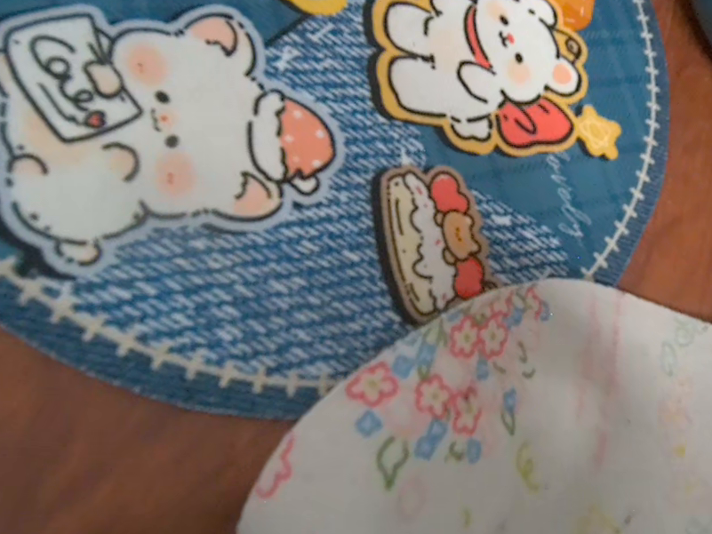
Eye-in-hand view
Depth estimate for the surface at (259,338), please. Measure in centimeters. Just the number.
11.7

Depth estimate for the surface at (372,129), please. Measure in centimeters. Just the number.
13.0

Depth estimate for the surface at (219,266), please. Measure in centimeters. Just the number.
11.9

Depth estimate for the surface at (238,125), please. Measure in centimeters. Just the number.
12.6

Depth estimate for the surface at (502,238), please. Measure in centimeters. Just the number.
12.9

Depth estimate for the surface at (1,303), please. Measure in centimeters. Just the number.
11.4

